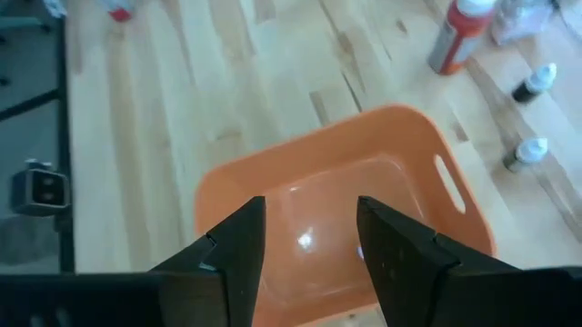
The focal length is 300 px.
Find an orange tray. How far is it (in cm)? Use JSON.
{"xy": [366, 157], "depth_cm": 29.8}
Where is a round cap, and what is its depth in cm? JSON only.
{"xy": [532, 149], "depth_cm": 24.1}
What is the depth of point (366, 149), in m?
0.29
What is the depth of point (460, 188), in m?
0.21
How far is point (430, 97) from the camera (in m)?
0.31
